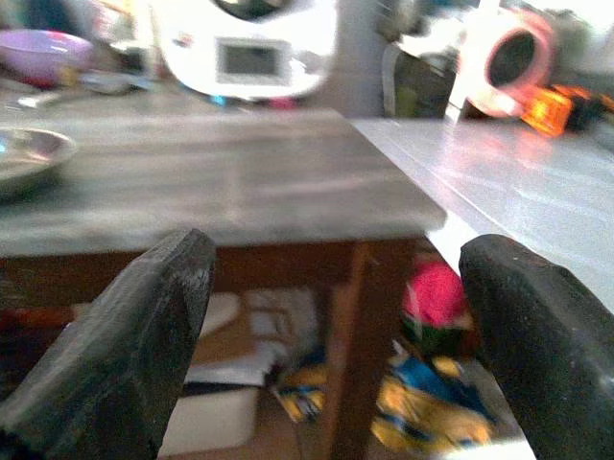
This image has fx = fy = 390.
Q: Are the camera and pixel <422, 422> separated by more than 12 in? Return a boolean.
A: True
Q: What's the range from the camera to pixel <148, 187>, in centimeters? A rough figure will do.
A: 35 cm.
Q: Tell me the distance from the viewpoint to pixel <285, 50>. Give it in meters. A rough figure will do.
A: 0.65 m.
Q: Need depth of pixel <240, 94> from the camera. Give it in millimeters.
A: 632 mm.
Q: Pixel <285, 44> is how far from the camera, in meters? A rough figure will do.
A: 0.66 m.
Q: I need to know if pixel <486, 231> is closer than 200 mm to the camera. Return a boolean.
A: False
